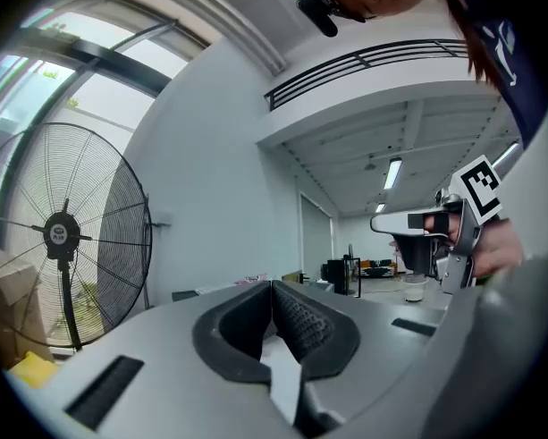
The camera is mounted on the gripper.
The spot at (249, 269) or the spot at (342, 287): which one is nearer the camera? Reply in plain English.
The nearer one is the spot at (249, 269).

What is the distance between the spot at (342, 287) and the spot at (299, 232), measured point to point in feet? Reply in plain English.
Best guess: 6.8 feet.

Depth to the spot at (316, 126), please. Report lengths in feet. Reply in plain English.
Estimated at 4.5 feet.

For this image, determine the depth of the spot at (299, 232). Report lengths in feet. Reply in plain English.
The camera is 7.8 feet from the spot at (299, 232).

